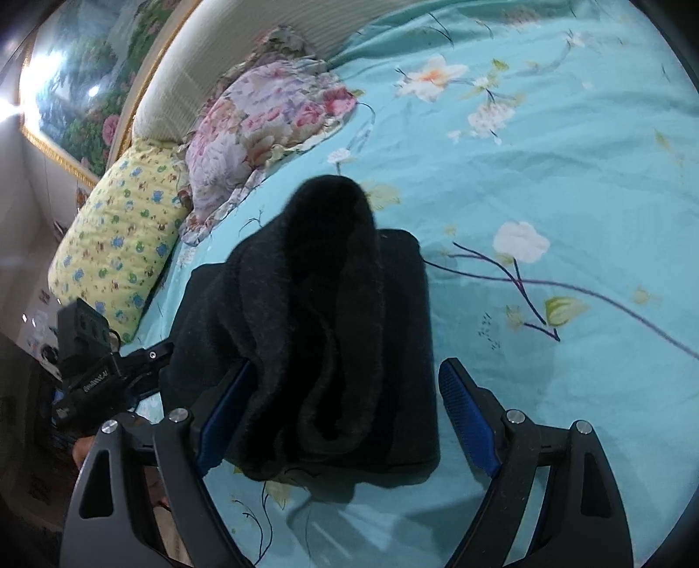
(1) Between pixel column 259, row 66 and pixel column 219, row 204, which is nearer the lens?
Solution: Pixel column 259, row 66, I think.
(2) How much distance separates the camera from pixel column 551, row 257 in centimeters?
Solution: It's 10.4 cm away.
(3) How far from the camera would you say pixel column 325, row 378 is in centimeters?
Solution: Looks like 10.5 cm.
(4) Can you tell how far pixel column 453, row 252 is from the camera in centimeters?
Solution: I'd say 15.1 cm.
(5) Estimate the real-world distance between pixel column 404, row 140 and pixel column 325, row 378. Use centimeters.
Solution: About 23.3 cm apart.
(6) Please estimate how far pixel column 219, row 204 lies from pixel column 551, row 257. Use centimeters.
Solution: Straight line: 55.6 cm.
